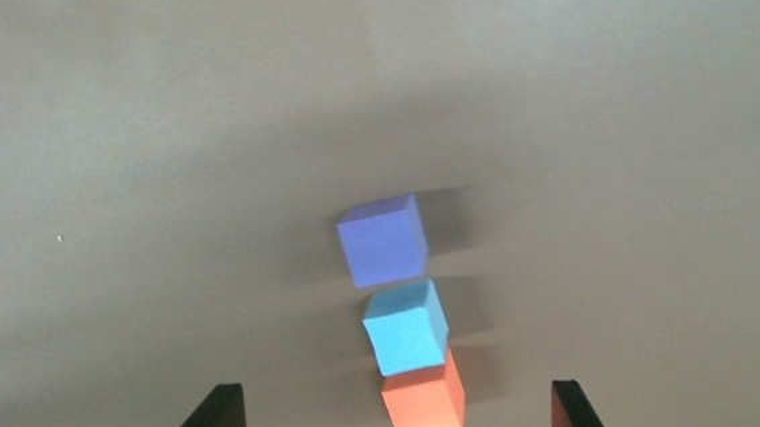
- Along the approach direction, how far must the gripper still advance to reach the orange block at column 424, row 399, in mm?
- 302mm.
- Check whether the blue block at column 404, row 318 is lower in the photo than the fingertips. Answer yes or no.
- No.
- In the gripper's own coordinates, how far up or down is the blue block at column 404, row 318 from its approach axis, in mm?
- Down: 78mm.
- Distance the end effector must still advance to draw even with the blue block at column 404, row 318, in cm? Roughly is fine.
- 29cm.
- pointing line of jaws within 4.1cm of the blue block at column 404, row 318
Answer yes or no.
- No.
